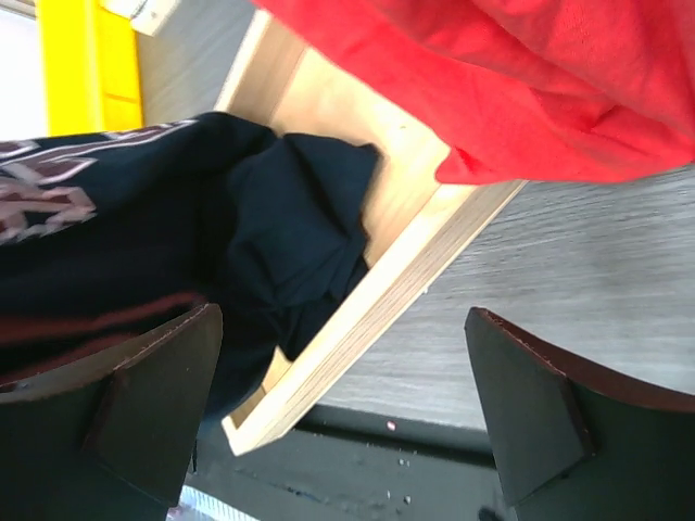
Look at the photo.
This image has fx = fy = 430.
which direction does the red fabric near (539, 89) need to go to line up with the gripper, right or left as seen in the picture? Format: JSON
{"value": "left"}

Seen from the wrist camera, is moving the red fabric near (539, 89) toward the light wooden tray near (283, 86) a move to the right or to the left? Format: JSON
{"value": "left"}

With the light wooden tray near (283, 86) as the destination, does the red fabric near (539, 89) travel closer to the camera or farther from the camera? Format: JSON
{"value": "farther"}

